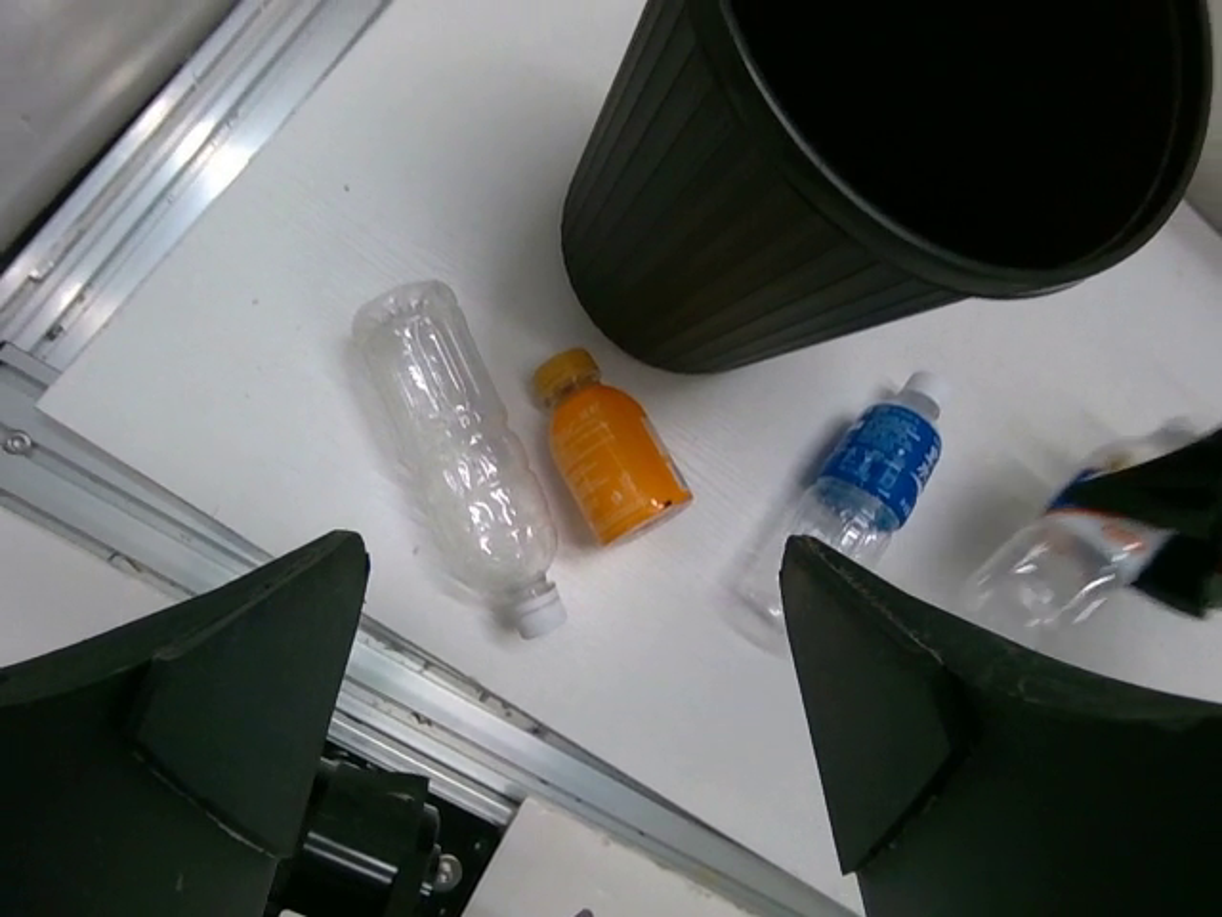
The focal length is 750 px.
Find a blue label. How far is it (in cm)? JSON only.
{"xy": [884, 457], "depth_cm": 49.5}
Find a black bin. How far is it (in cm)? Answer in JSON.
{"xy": [808, 172], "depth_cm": 24.3}
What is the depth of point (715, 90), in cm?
26.1
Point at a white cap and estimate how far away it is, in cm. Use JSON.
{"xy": [537, 616], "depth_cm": 42.7}
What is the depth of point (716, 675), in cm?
50.3
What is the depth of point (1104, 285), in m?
0.651
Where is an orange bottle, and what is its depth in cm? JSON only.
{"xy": [621, 476], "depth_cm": 42.7}
